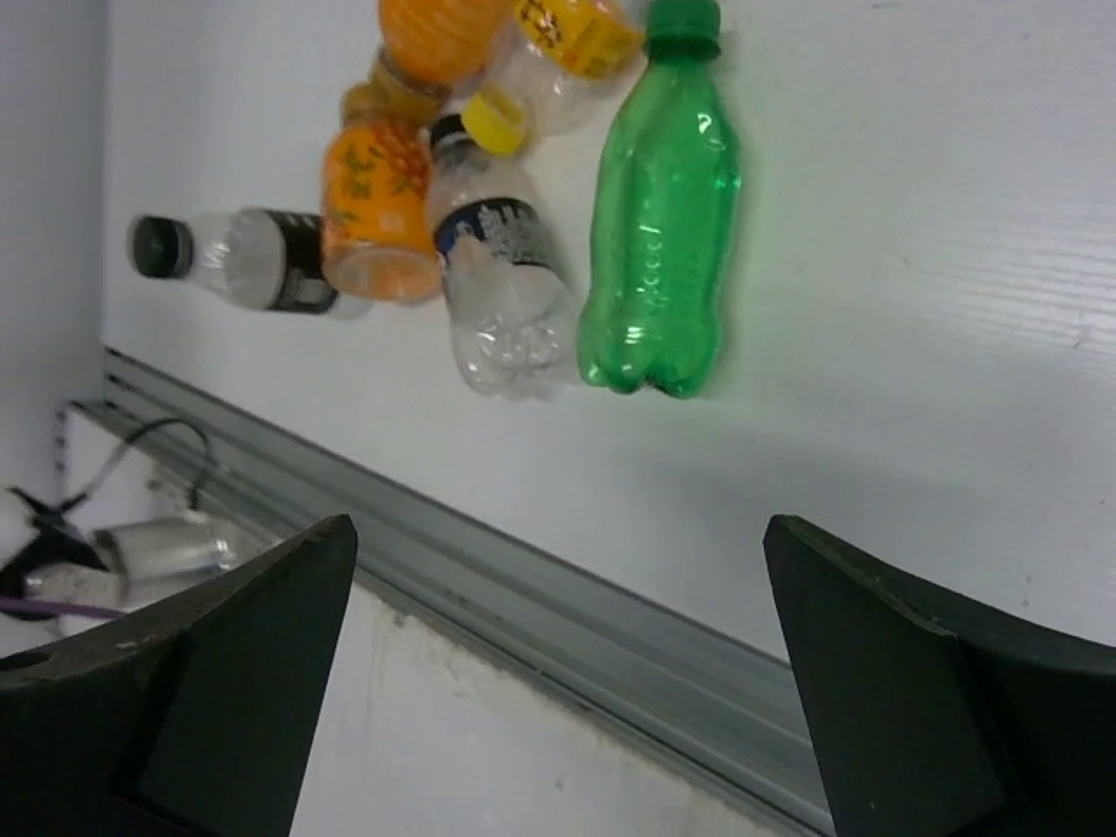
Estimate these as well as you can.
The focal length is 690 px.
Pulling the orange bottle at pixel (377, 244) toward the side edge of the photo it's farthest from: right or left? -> right
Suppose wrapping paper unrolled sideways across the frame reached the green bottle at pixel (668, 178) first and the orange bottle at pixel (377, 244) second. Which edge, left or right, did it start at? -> right
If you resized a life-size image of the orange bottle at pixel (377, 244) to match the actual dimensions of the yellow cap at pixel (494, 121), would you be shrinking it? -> yes
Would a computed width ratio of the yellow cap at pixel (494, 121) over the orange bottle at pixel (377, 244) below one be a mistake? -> no
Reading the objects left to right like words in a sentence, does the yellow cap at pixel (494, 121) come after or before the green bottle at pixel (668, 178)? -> before
